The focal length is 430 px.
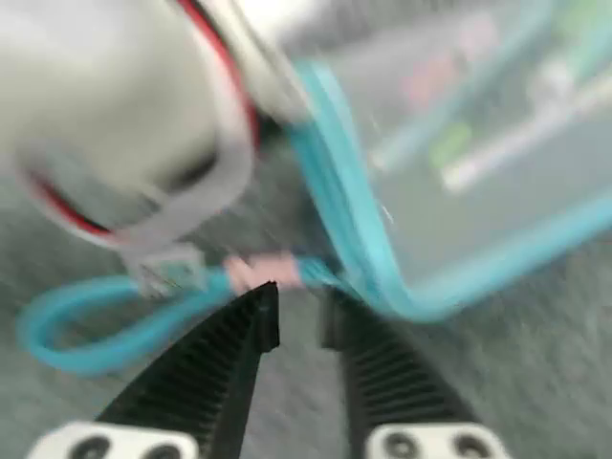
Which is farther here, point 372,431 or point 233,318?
point 233,318

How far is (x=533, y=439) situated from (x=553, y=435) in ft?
0.04

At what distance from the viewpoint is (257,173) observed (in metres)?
0.22

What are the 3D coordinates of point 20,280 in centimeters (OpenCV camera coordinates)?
(-13.4, 2.7, 20.9)

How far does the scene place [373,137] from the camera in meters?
0.23

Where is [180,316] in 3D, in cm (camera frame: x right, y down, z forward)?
(-5.8, 4.5, 20.9)

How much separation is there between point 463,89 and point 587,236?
10.3 centimetres

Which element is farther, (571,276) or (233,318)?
(571,276)

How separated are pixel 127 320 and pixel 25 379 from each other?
0.05 meters

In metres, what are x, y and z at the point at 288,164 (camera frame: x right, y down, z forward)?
(-0.007, -0.031, 0.223)

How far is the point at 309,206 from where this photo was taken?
223 millimetres

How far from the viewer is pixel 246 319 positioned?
11.4cm

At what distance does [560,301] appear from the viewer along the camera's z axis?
22.9 cm

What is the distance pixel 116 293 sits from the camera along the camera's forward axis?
211 millimetres

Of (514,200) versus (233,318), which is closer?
(233,318)

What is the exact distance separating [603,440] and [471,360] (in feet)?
0.27

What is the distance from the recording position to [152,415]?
81 millimetres

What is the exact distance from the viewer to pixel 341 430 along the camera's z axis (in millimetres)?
214

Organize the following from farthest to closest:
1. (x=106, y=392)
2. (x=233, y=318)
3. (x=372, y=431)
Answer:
(x=106, y=392) → (x=233, y=318) → (x=372, y=431)

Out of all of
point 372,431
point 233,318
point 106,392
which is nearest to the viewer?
point 372,431

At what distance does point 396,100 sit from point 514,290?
11.8 cm

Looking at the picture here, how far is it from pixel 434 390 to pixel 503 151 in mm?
182

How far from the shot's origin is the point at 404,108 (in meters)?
0.23
